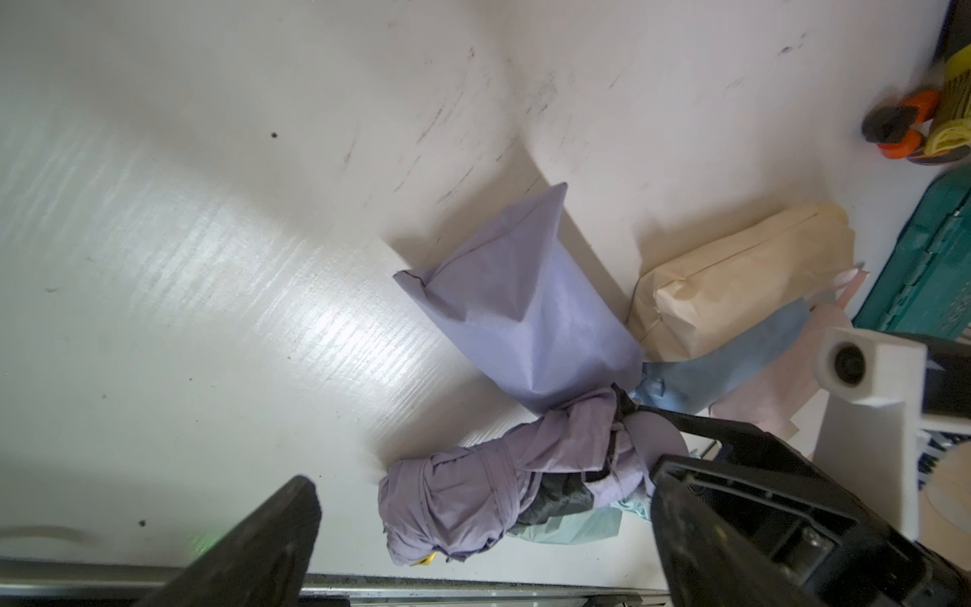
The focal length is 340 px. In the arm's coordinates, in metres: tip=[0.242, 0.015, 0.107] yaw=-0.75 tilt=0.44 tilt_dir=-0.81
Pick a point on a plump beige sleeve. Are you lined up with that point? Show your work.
Plump beige sleeve: pixel (735, 274)
Spot straight below the gripper: (399, 317)
Offset right in the picture ≈ 0.191 m
Offset up in the picture ≈ 0.007 m
Picture right, in the arm's axes = (cos(yaw), sin(yaw)) = (cos(-0.75), sin(-0.75)) = (0.732, -0.682)
Picture up, in the arm's axes = (-sin(yaw), cos(yaw)) = (0.682, 0.732)
Move = offset right · picture right + offset up · picture up = 0.191 · (0.732, -0.682) + 0.007 · (0.682, 0.732) = (0.145, -0.125) m
Goal = tip + move = (0.242, 0.015) + (0.145, -0.125) = (0.387, -0.110) m
Length of the move = √(0.145² + (-0.125)²) = 0.191 m
Lined up (within 0.02 m)? 0.191 ≥ 0.02, so no
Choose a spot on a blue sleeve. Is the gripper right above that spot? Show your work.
Blue sleeve: pixel (735, 357)
Spot straight below the gripper: (399, 317)
Offset right in the picture ≈ 0.236 m
Offset up in the picture ≈ -0.067 m
Picture right, in the arm's axes = (cos(yaw), sin(yaw)) = (cos(-0.75), sin(-0.75)) = (0.732, -0.682)
Picture up, in the arm's axes = (-sin(yaw), cos(yaw)) = (0.682, 0.732)
Move = offset right · picture right + offset up · picture up = 0.236 · (0.732, -0.682) + (-0.067) · (0.682, 0.732) = (0.127, -0.210) m
Goal = tip + move = (0.242, 0.015) + (0.127, -0.210) = (0.369, -0.195) m
Length of the move = √(0.127² + (-0.210)²) = 0.245 m
Lined up (within 0.02 m)? 0.245 ≥ 0.02, so no
